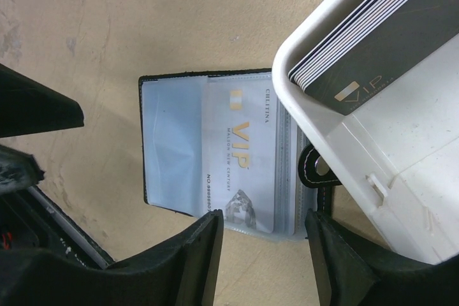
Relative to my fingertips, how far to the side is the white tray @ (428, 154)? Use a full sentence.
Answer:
The side offset from the fingertips to the white tray @ (428, 154) works out to 8.3 centimetres to the right.
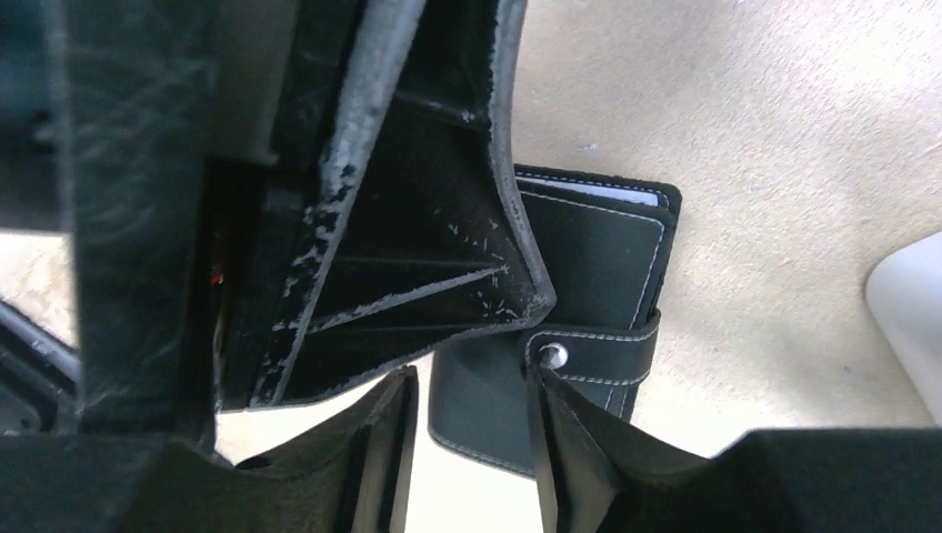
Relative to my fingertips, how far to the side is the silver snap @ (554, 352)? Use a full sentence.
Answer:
The side offset from the fingertips to the silver snap @ (554, 352) works out to 2.7 centimetres to the right.
